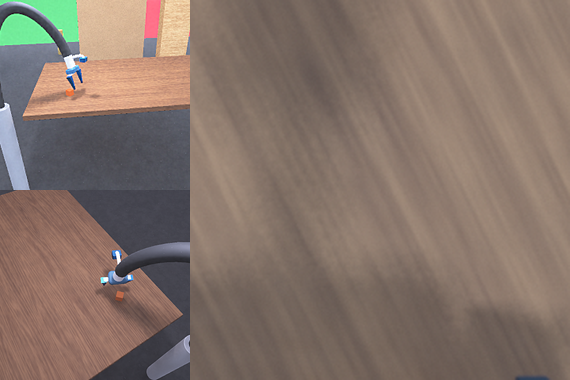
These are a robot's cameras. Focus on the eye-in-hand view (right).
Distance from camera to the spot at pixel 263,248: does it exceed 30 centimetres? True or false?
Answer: False
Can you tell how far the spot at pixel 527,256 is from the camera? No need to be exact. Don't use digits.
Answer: Twenty centimetres
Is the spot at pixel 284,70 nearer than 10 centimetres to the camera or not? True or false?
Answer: False
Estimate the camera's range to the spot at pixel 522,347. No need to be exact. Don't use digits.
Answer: Twenty centimetres
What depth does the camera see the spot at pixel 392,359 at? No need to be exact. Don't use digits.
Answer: Nineteen centimetres
